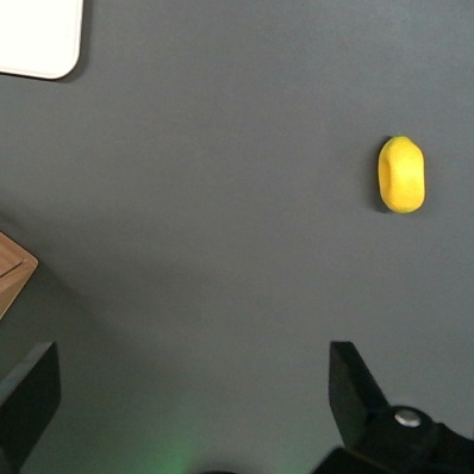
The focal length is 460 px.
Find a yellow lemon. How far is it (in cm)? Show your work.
Pixel: (400, 157)
Opposite edges: (399, 136), (403, 212)
Size in the image = sqrt((403 - 399)^2 + (212 - 136)^2) = 76 px
Real size: about 8.2 cm
Depth = focal length * real size / size in the image = 460 * 8.2 / 76 = 49.6 cm
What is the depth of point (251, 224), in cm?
55.0
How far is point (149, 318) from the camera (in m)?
0.58
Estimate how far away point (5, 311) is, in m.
0.58
